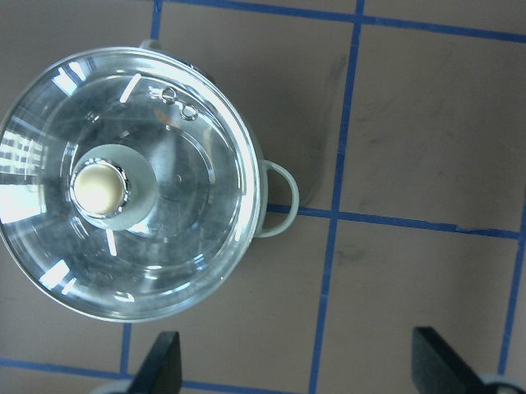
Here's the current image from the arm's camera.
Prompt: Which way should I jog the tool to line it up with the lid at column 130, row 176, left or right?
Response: left

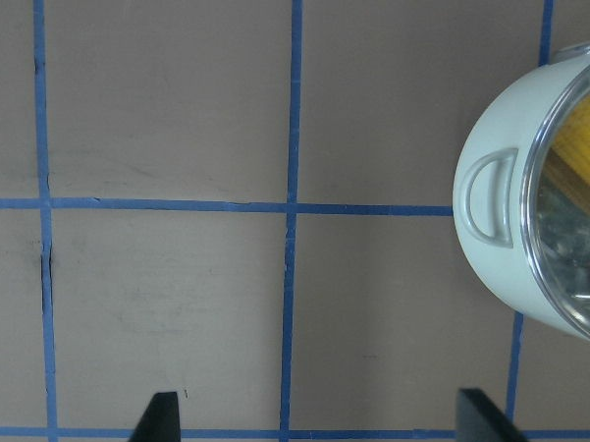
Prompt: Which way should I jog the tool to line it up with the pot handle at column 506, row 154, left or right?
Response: right

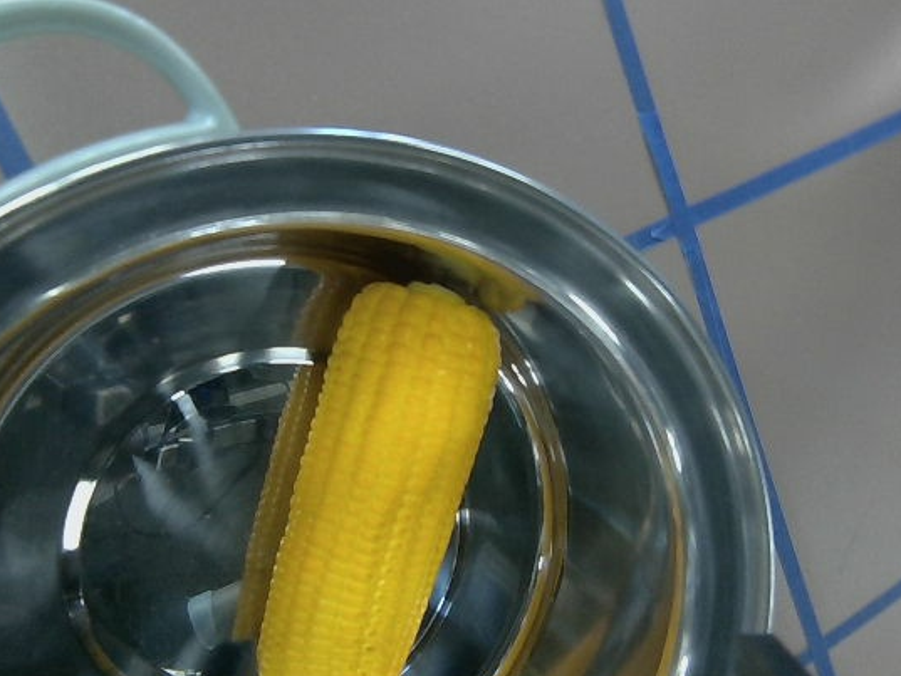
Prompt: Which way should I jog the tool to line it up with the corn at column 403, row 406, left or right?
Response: left

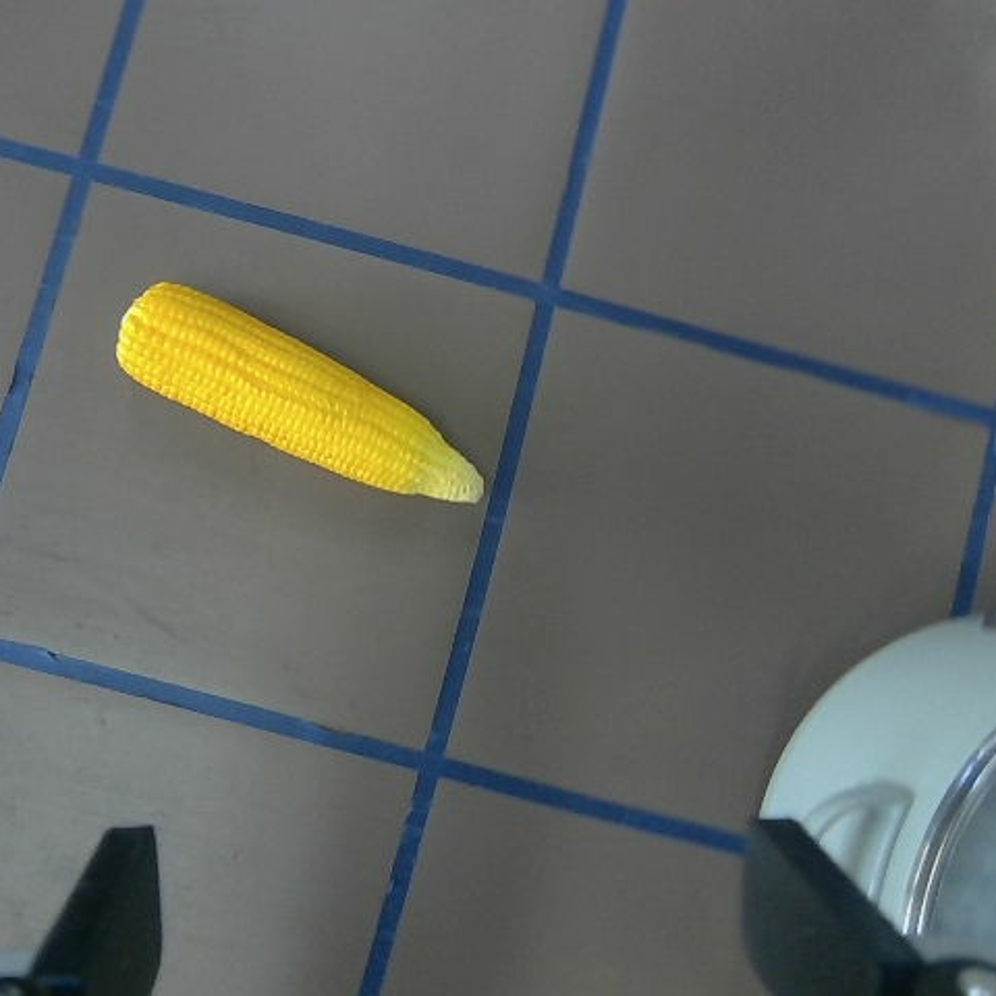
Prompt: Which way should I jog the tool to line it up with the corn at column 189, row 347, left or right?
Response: left

